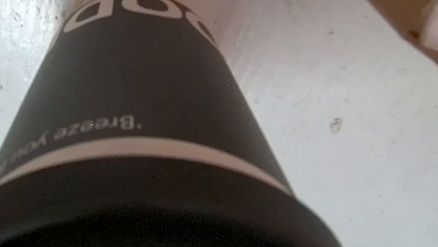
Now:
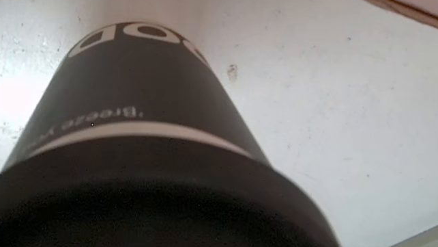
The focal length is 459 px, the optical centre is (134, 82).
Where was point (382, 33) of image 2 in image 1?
out of view
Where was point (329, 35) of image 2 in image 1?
out of view
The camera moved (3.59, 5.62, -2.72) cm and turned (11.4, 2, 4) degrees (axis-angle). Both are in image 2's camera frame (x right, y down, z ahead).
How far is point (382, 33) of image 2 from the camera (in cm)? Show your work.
Match in image 1: out of view, so can't triangulate
Depth by eye ~ 22.3 cm
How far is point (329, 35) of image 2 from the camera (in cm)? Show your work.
Match in image 1: out of view, so can't triangulate
Depth by eye ~ 22.2 cm
